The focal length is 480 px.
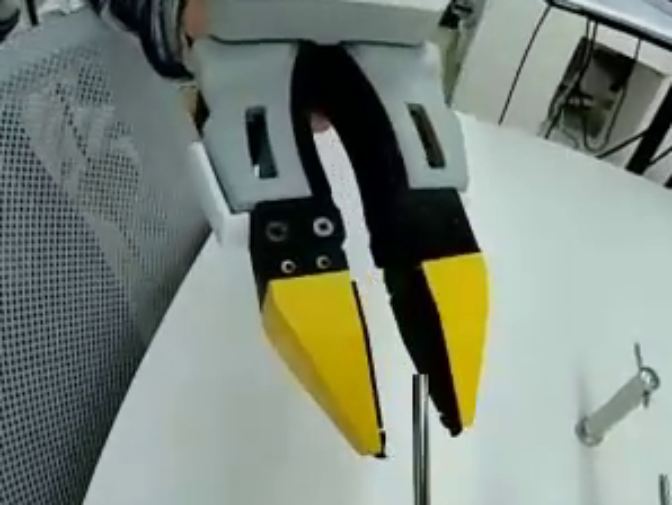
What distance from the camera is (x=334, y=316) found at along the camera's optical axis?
0.370 feet

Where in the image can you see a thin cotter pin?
(418, 481)

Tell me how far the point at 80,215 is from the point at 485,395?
0.794ft

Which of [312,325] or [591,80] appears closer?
[312,325]

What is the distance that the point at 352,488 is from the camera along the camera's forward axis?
0.201 m

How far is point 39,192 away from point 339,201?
0.209 meters

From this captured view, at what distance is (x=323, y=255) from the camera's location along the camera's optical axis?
0.390 ft

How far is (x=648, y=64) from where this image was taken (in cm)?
154.0

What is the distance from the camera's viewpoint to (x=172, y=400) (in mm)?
223

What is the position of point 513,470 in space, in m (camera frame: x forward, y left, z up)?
(0.213, -0.089, -0.110)

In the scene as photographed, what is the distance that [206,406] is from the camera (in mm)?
223

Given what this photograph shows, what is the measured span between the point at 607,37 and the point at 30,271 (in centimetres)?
199.2

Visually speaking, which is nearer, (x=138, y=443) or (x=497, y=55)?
(x=138, y=443)

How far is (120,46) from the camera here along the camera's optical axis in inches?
9.90

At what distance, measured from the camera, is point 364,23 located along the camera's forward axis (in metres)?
0.142

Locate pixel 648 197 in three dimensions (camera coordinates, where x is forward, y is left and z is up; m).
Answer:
(0.440, -0.335, 0.073)

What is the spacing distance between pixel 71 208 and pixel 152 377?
0.099 meters

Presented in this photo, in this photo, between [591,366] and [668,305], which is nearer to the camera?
[591,366]
